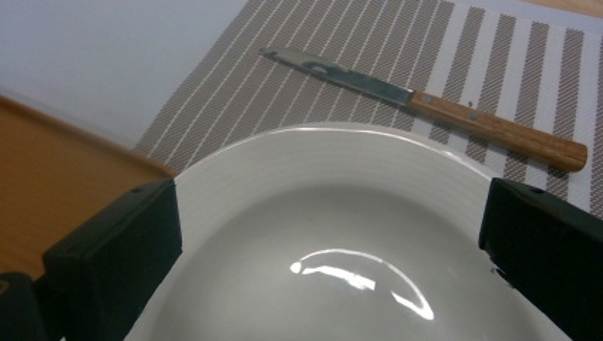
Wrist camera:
For the knife at (427, 103) versus pixel (561, 33), the deeper object is pixel (561, 33).
From the camera's viewpoint, the closer of pixel (548, 235) and the plate at (334, 235) is pixel (548, 235).
The camera sees pixel (555, 233) at a depth of 6.8cm.
